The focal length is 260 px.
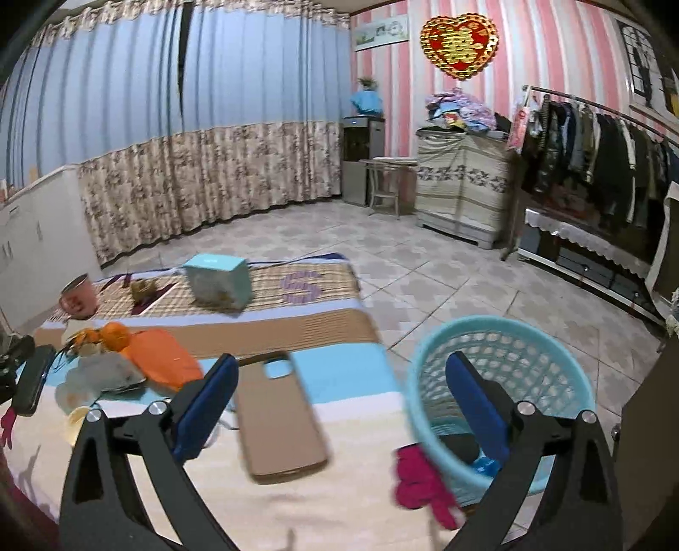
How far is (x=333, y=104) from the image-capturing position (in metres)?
2.555

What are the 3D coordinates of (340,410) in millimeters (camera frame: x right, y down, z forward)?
(0, 130, 235)

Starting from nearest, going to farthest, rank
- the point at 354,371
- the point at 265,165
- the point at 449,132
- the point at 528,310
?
1. the point at 354,371
2. the point at 528,310
3. the point at 449,132
4. the point at 265,165

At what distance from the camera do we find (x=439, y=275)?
1.467 meters

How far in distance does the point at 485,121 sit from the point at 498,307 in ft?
4.429

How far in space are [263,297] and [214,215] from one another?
2.282 meters

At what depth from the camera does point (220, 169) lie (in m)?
2.149

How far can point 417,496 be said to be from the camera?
0.149m

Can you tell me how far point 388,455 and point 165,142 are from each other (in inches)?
97.84

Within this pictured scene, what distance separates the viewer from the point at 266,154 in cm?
239.4

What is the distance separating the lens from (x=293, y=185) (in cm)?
274.1

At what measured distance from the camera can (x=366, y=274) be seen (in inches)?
58.36

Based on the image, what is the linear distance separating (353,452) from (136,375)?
25.6cm

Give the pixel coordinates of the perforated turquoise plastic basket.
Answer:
(501, 382)

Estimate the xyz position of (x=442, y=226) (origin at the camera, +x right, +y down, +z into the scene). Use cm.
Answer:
(84.9, -43.1, 204.3)

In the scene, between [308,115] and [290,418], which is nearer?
[290,418]

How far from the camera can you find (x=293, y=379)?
0.266 metres

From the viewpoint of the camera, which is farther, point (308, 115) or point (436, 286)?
point (308, 115)
